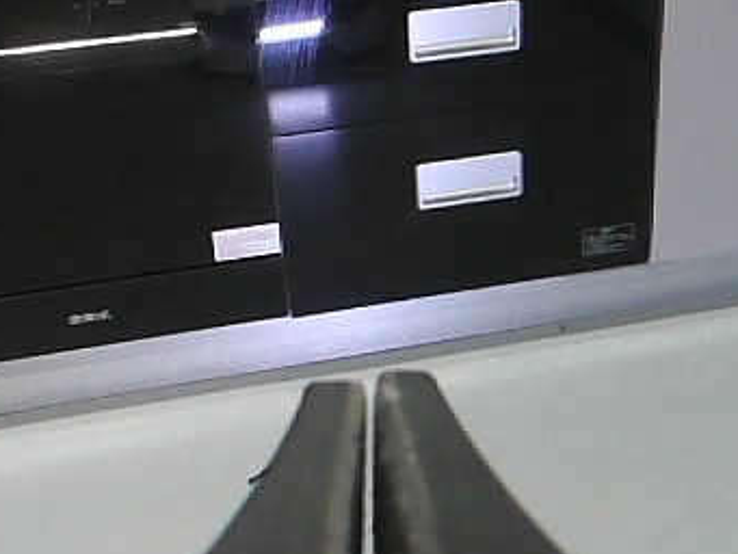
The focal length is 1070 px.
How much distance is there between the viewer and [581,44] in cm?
151.4

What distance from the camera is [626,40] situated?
1523 millimetres

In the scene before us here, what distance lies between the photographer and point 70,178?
146.3cm

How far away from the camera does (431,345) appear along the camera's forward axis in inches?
68.46

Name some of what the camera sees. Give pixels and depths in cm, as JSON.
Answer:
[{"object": "glossy oven", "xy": [31, 148], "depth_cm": 143.0}]

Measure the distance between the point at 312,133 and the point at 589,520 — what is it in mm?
631

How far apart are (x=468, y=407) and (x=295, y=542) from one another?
153.5 centimetres

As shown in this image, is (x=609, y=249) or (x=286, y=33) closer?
(x=286, y=33)

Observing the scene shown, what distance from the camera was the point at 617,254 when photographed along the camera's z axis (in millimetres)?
1711

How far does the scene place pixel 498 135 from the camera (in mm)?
1564

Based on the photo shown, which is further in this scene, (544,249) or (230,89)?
(544,249)

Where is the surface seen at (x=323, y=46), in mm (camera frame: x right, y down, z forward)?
(-63, -315, 1443)

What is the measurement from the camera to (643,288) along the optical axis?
176.1 centimetres

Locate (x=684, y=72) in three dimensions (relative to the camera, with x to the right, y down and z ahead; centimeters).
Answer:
(46.5, -30.1, 156.6)

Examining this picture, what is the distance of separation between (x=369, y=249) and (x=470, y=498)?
5.019 ft

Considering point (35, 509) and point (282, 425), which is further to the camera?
point (282, 425)

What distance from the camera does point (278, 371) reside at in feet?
5.58
